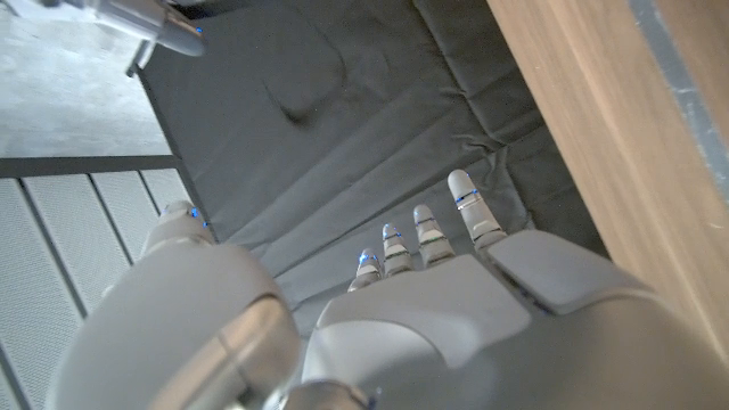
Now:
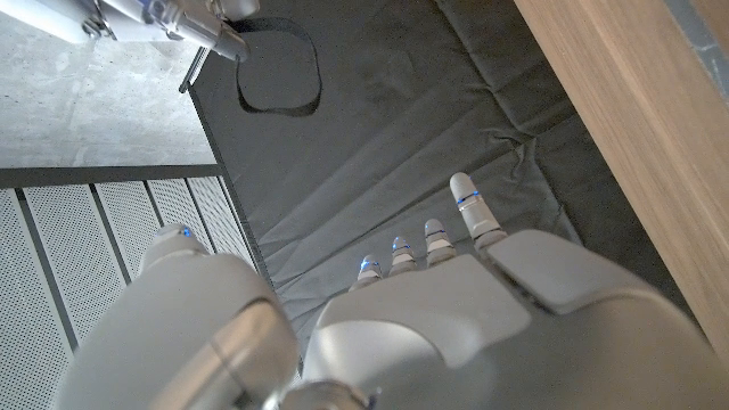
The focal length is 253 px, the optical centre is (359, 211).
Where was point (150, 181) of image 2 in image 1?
[96, 174]
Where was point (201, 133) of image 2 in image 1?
[155, 122]
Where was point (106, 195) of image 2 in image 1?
[39, 190]
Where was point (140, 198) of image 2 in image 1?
[84, 194]
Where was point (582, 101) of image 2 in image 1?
[552, 116]
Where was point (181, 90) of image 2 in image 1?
[129, 74]
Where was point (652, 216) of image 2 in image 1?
[610, 229]
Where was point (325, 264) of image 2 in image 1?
[297, 269]
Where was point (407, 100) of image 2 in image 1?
[381, 101]
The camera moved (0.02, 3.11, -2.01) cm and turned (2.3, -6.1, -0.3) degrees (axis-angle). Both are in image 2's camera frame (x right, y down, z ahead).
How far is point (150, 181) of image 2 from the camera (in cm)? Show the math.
Match in image 1: (96, 174)
Lens distortion: small
Without the rotation = (96, 174) rotated by (-2.3, 6.1, 0.3) degrees = (148, 186)
Disparity in y = 186 - 181 = 5 px, too small to triangulate
Estimated depth ≈ 131.9 cm
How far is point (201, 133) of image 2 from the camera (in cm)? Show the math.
Match in image 1: (155, 122)
Lens distortion: small
Without the rotation = (155, 122) rotated by (-2.3, 6.1, 0.3) degrees = (199, 138)
Disparity in y = 138 - 133 = 5 px, too small to triangulate
Estimated depth ≈ 129.9 cm
